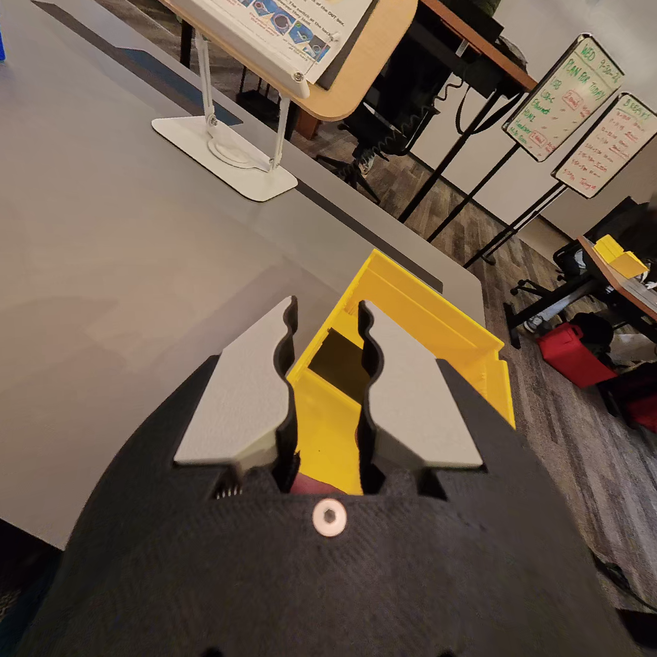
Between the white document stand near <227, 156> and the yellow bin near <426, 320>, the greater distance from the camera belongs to the white document stand.
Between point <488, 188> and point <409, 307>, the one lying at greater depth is point <488, 188>.
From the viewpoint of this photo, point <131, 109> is 459mm away.
